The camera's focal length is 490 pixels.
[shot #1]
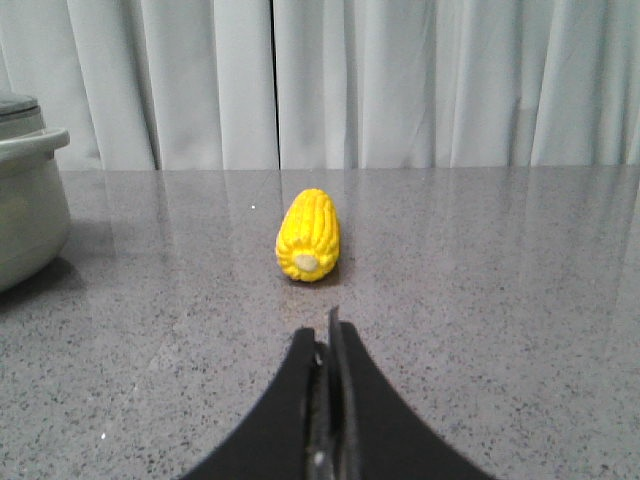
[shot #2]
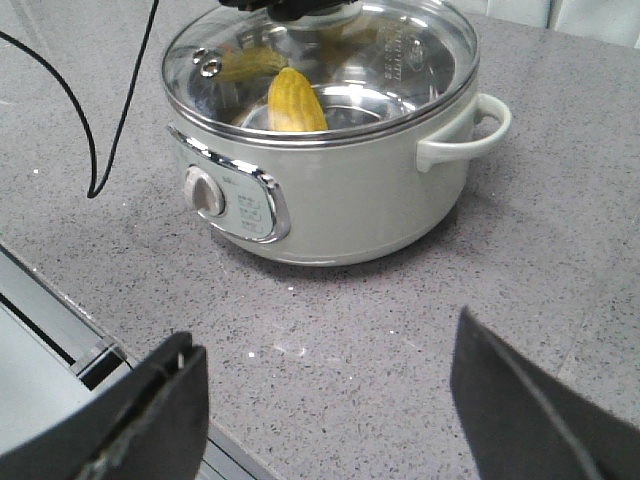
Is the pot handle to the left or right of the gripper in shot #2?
right
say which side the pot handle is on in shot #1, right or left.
left
